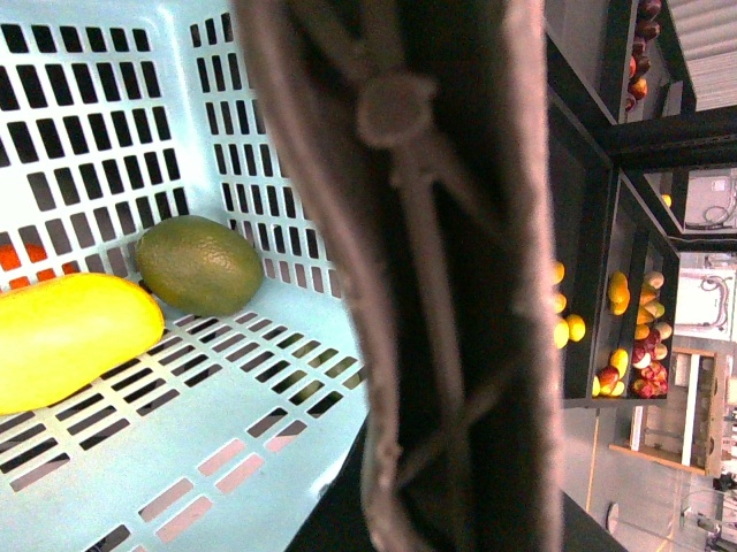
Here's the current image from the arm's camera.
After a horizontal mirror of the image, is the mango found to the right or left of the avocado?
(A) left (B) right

(B)

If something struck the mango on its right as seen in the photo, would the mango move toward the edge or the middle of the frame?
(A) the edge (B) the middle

(A)

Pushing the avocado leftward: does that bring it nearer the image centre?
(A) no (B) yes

(A)

